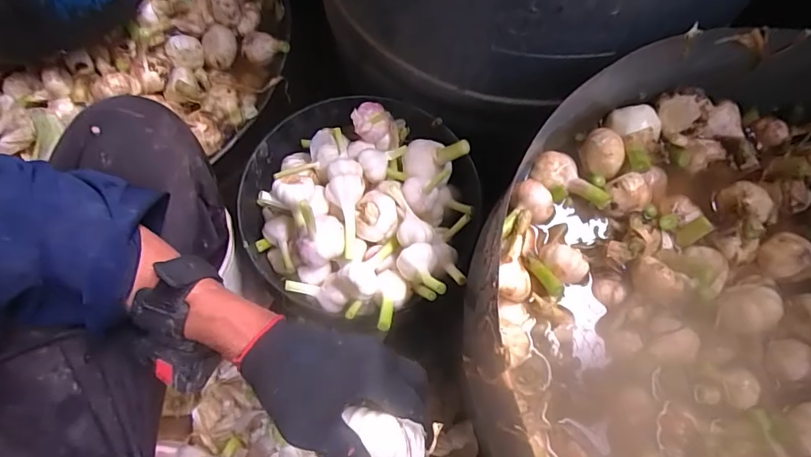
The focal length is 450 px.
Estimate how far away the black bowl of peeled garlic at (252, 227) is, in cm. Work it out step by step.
Edges: (236, 214), (481, 214)
Actual size ~ 29.6 cm
Size in the image = 481 - 236 = 245 px
Depth = focal length * actual size / size in the image = 450 * 29.6 / 245 = 54.4 cm
